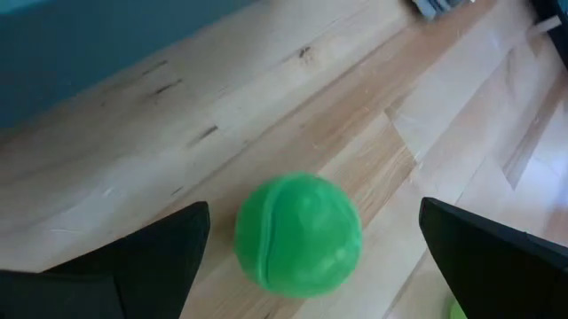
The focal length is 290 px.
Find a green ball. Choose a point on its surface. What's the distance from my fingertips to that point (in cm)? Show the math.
Where the fingertips would meet: at (313, 212), depth ≈ 11.0 cm
Green ball: at (298, 232), depth ≈ 10.8 cm
Ahead = object depth - fingertip depth = 10.8 - 11.0 = -0.2 cm
Right of the fingertips ≈ -0.6 cm
Down from the fingertips ≈ 0.7 cm
Total distance = √(ahead² + right² + down²) = √((-0.2)² + (-0.6)² + 0.7²) = 0.9 cm
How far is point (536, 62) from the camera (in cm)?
30.9
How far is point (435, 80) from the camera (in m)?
0.22
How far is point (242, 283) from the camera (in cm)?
13.1
